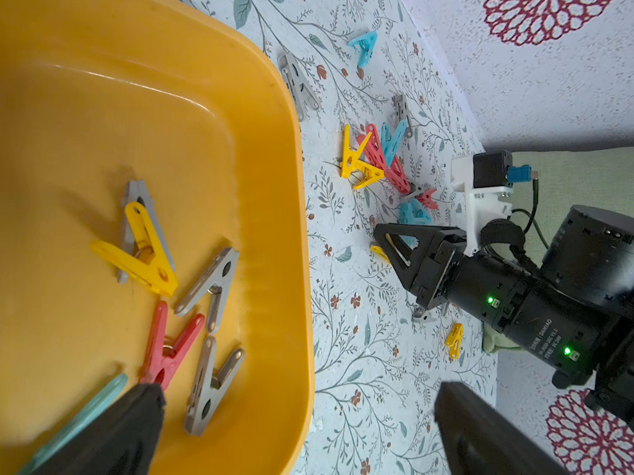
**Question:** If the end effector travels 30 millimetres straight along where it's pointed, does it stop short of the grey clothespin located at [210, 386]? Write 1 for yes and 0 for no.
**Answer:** 1

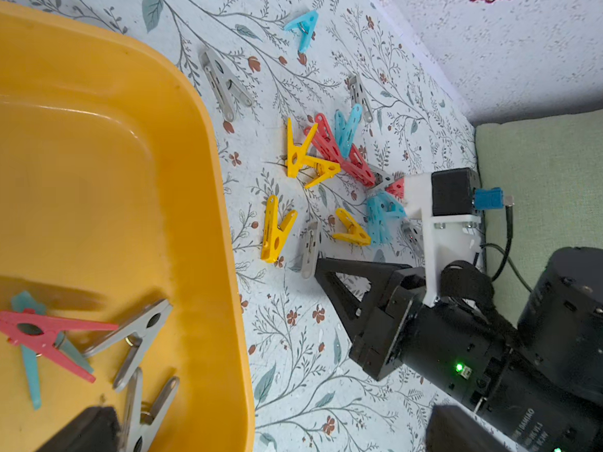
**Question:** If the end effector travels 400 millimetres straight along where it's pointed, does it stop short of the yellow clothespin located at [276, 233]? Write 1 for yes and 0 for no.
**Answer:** 0

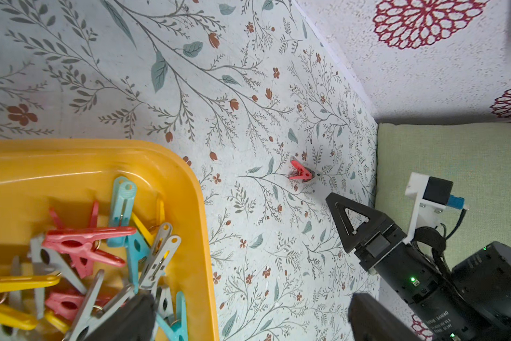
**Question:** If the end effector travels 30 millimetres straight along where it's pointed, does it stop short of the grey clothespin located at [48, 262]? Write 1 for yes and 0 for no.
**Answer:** 1

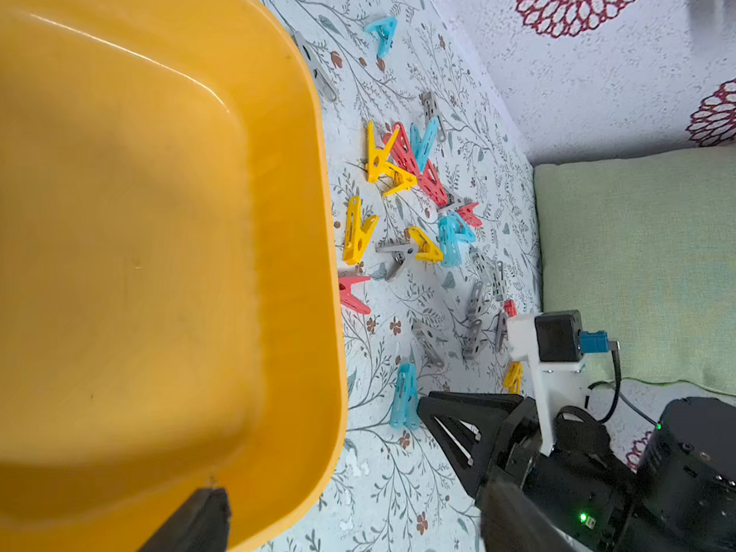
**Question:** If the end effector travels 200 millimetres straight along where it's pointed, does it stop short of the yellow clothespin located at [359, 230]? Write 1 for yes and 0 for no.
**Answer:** 1

